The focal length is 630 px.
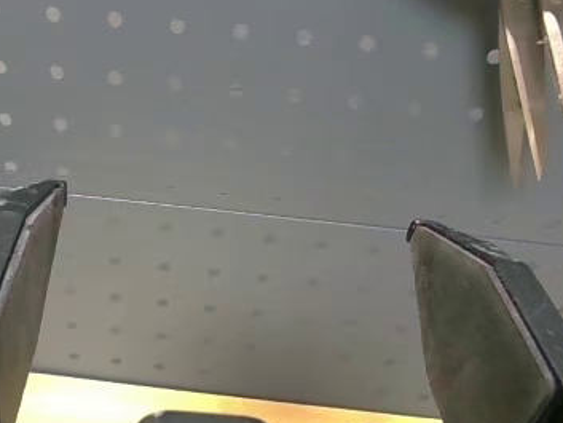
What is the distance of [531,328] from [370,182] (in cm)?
17.2

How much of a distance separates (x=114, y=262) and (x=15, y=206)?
0.190 m

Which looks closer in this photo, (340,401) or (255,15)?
(255,15)

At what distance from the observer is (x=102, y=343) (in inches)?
12.51

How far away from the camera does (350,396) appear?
0.336 metres

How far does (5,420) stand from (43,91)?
0.180m

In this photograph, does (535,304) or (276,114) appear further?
(276,114)

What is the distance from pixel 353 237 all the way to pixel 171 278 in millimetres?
86

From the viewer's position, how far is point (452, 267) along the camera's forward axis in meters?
0.114

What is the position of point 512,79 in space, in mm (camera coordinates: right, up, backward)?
(81, 47, -234)

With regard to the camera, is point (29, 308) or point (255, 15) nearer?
point (29, 308)

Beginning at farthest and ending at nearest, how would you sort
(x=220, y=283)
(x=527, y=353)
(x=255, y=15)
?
(x=220, y=283)
(x=255, y=15)
(x=527, y=353)

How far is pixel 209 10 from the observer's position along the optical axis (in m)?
0.222

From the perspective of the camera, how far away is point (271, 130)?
0.249 m

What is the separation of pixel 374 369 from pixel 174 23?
0.646 feet

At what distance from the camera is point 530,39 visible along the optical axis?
0.728 feet

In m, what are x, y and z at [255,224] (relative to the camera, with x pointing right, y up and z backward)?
(-0.012, -0.005, -0.275)

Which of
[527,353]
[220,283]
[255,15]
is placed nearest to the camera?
[527,353]

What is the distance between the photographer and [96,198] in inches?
10.53

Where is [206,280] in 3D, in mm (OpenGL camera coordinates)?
(-35, -32, -293)

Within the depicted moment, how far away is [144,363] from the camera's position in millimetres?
325

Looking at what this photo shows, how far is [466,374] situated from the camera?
0.346 feet

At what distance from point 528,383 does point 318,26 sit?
0.164 meters
